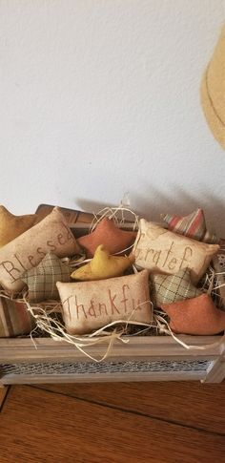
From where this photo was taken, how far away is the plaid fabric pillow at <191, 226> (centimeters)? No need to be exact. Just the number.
86

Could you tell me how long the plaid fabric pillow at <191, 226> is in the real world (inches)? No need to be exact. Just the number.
4

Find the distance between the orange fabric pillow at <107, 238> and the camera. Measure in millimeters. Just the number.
864

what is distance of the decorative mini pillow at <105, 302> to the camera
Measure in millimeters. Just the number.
777

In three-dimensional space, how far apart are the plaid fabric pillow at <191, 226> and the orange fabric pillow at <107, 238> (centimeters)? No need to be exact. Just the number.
13

